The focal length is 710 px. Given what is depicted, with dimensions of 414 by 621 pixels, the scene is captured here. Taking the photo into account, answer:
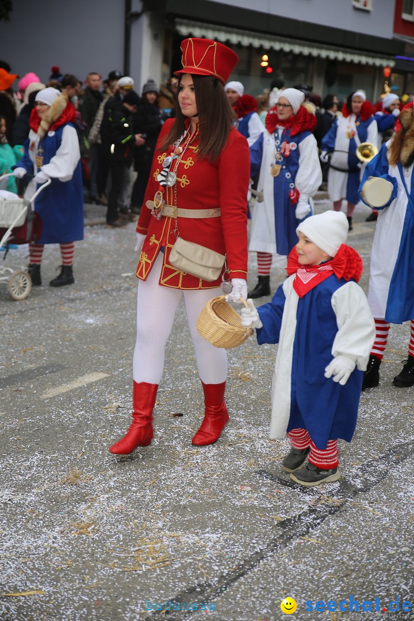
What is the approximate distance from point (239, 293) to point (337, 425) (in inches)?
31.5

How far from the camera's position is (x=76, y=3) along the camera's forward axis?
1634 centimetres

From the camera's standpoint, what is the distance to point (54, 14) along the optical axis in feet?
54.1

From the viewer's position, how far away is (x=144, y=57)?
15992 millimetres

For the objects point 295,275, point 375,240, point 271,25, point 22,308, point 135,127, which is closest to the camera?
point 295,275

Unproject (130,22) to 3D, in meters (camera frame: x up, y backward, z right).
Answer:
(6.50, -15.96, -1.72)

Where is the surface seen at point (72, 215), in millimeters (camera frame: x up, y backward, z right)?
(956, -7117, -1349)

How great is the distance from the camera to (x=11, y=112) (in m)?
9.29

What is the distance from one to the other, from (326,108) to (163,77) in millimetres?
4218

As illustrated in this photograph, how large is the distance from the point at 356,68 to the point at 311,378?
21.4 m

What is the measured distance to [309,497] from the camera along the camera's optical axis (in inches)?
138

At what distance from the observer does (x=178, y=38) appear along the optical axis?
1702 centimetres

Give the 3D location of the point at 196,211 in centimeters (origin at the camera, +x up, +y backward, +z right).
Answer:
(51, -363, -5)

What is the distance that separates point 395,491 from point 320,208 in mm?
9718

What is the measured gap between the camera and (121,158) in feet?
33.9

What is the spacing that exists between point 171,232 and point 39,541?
163 cm

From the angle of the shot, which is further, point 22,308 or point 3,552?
point 22,308

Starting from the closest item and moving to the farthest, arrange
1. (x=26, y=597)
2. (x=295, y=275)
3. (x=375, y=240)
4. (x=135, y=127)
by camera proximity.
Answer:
1. (x=26, y=597)
2. (x=295, y=275)
3. (x=375, y=240)
4. (x=135, y=127)

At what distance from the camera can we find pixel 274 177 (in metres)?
6.88

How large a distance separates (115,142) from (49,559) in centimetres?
812

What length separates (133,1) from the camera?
15836mm

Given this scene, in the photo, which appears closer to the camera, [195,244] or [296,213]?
[195,244]

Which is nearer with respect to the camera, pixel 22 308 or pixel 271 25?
pixel 22 308
